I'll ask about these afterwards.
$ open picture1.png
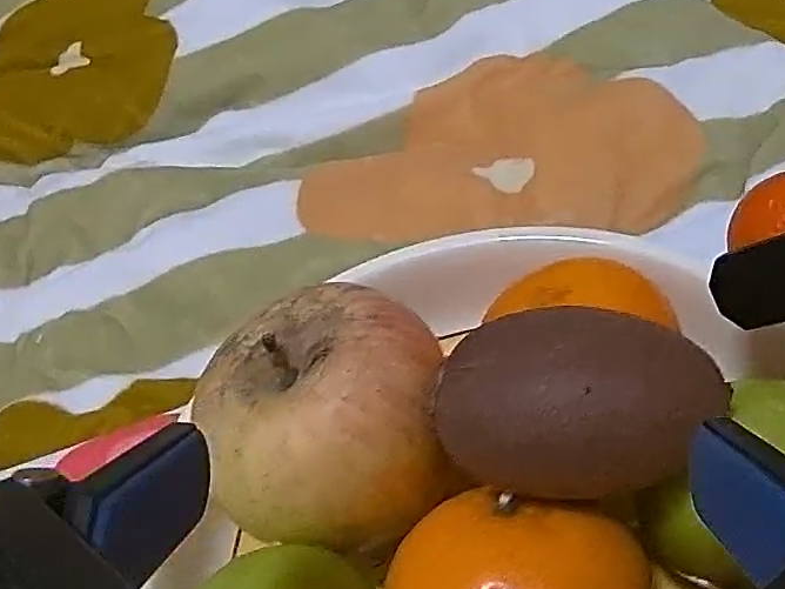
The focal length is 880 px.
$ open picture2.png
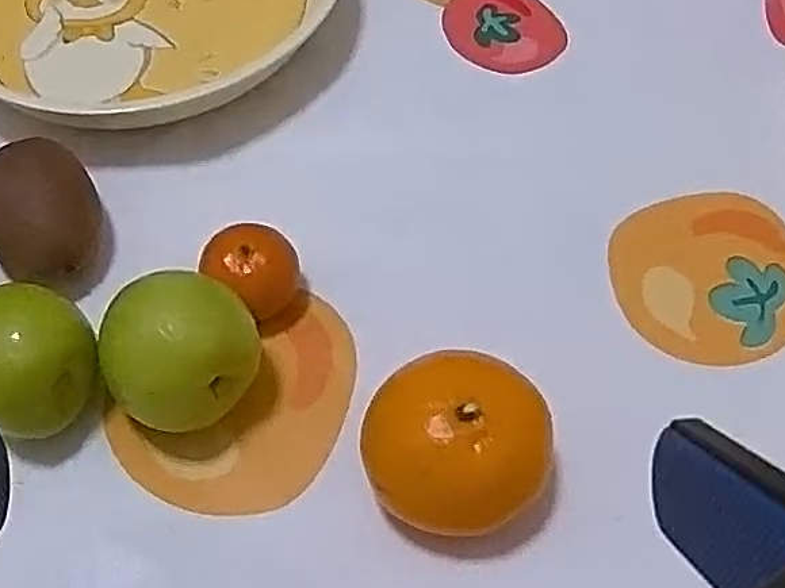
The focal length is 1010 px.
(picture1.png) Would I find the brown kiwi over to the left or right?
right
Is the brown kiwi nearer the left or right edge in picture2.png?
left
